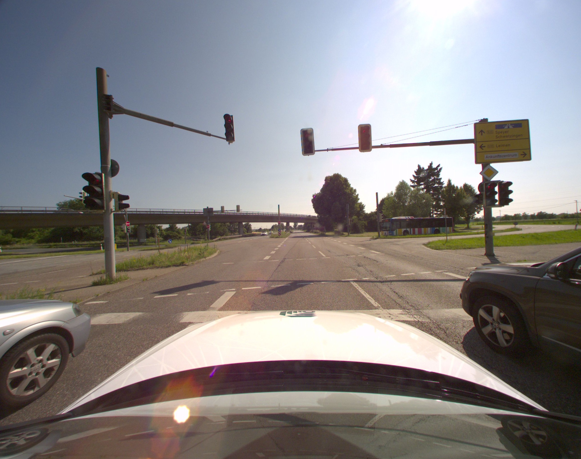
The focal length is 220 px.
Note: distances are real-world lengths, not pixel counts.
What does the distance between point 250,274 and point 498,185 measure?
12.2 m

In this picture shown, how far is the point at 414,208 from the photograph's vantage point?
4452 centimetres

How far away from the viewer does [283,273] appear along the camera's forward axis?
7704mm

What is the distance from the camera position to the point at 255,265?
368 inches

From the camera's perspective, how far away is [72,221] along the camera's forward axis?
40.8 metres

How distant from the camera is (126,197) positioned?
701cm

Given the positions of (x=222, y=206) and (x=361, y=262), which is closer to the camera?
(x=361, y=262)

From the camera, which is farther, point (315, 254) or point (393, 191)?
point (393, 191)

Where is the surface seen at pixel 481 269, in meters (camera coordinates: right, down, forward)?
(2.49, 0.55, 2.90)

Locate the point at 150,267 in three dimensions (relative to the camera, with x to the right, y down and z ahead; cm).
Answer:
(-628, 171, 945)

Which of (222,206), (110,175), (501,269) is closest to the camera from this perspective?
(501,269)

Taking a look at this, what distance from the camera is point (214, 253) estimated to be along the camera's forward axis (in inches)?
561

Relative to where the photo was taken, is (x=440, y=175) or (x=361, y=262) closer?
(x=361, y=262)

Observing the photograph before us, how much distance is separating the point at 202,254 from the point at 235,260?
2555 millimetres

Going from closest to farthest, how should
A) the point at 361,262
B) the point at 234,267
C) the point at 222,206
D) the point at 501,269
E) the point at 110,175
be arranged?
the point at 501,269 < the point at 110,175 < the point at 234,267 < the point at 361,262 < the point at 222,206

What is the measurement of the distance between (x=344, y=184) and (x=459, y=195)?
25.8 metres

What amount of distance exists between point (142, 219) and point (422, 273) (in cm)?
5706

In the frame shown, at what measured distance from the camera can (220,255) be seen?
1361 cm

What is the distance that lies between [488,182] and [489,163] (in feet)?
8.89

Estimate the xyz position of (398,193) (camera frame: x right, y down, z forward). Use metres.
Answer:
(21.41, -7.10, 44.62)

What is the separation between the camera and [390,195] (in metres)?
48.2

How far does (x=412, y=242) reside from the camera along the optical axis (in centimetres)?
2104

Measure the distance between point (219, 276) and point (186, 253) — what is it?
6.91 metres
